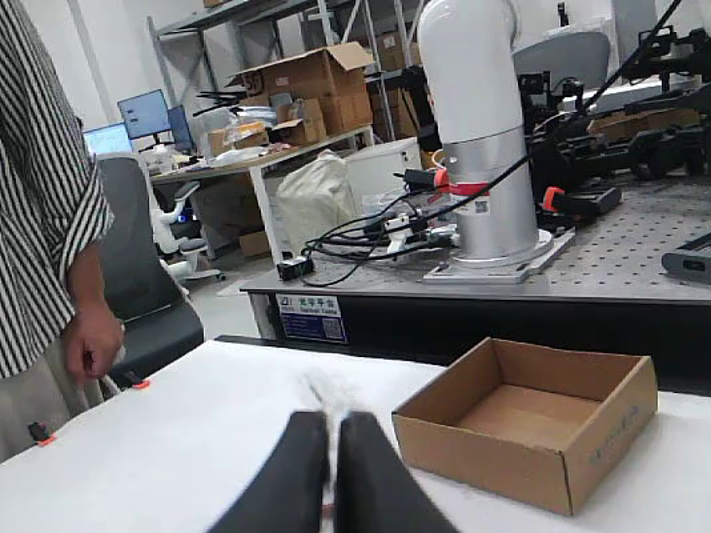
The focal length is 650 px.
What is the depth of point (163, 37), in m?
4.56
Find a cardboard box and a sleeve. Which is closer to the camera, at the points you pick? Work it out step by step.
Cardboard box: at (300, 127), depth: about 366.8 cm
Sleeve: at (4, 59), depth: about 77.0 cm
Compare the depths: 77.0 < 366.8
Closer: sleeve
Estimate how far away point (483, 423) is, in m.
0.59
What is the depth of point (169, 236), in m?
3.52
